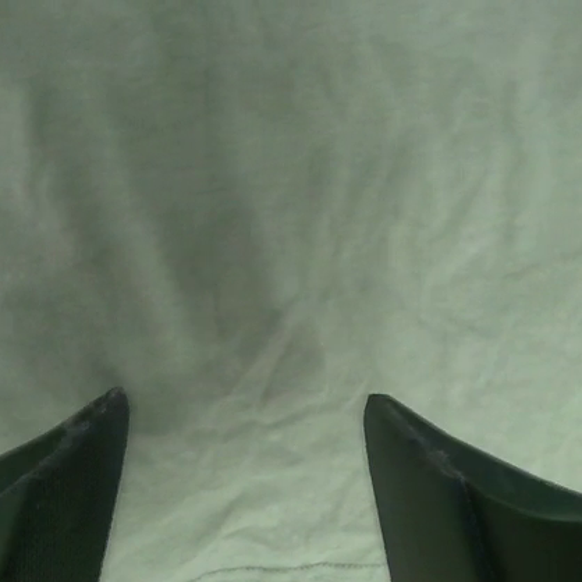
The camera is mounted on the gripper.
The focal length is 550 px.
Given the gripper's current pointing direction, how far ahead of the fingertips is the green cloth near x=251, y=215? 1.8in
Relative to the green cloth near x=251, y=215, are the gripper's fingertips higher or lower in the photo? lower
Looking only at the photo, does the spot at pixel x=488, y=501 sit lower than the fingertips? yes
